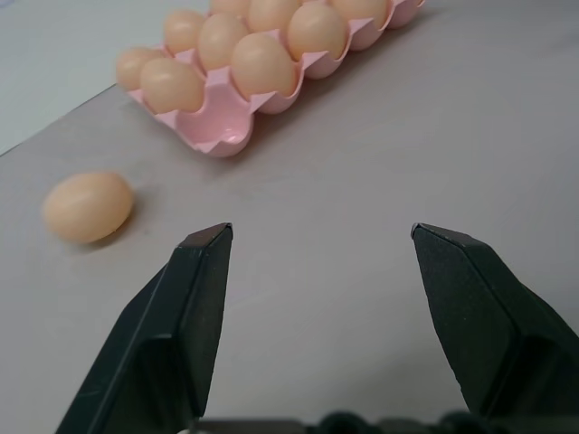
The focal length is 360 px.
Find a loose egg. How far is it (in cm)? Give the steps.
Position in the image: (88, 207)
Opposite edges: (48, 229), (128, 183)
Size in pixels = √((128 - 48)² + (229 - 183)²) = 92 px
Actual size ≈ 4.9 cm
Depth = focal length · actual size / size in pixels = 360 · 4.9 / 92 = 19.2 cm
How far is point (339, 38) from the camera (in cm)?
22.9
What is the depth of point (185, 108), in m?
0.232
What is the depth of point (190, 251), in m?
0.075
